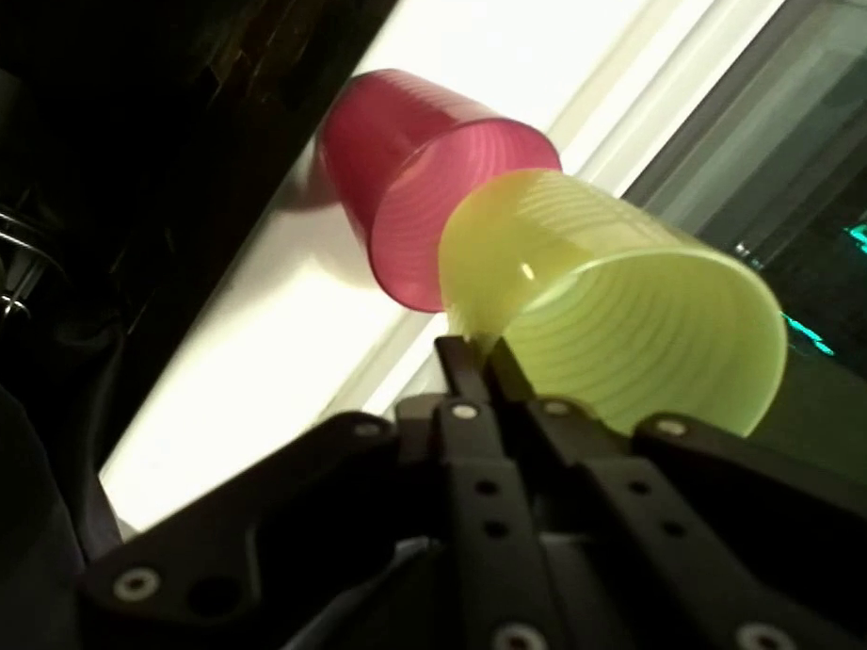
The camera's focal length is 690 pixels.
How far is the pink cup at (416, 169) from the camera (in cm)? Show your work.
Real size ~ 5.8 cm
Endpoints: (359, 238), (474, 102)
Apparent size = sqrt((474 - 359)**2 + (238 - 102)**2) = 178 px
Distance = focal length * real size / apparent size = 690 * 5.8 / 178 = 22.5 cm
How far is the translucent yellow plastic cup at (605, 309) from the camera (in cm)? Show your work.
Real size ~ 9.1 cm
Endpoints: (444, 229), (774, 394)
Apparent size = sqrt((774 - 444)**2 + (394 - 229)**2) = 369 px
Distance = focal length * real size / apparent size = 690 * 9.1 / 369 = 17.0 cm
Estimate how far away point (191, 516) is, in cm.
9.8
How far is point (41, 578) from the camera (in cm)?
36.5
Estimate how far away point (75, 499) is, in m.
0.365
